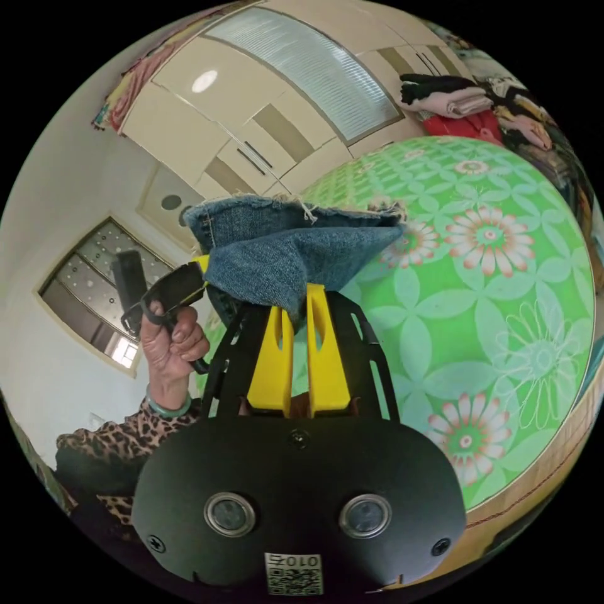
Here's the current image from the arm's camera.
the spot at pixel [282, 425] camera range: 5 cm
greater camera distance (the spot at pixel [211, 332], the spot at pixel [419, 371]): the spot at pixel [211, 332]
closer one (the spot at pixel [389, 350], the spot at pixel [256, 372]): the spot at pixel [256, 372]
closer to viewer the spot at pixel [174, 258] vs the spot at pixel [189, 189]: the spot at pixel [189, 189]
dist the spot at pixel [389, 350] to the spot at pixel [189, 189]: 262 cm
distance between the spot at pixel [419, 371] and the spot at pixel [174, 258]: 313 cm
